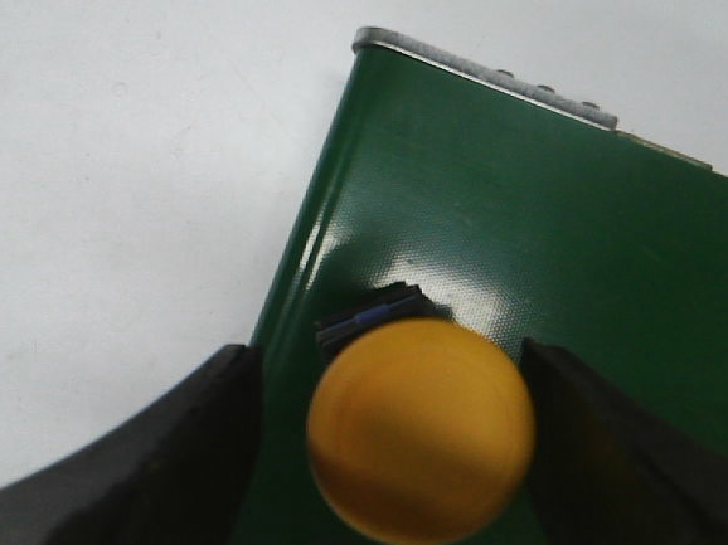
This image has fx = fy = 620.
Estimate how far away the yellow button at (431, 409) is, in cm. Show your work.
True span ~ 3.9 cm
Edges: (368, 536), (470, 331)
Span in the image = sqrt((470 - 368)**2 + (536 - 331)**2) = 229 px
Distance = focal length * true span / span in the image = 620 * 3.9 / 229 = 10.6 cm
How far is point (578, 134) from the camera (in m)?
0.181
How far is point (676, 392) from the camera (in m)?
0.180
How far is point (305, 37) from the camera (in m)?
0.251
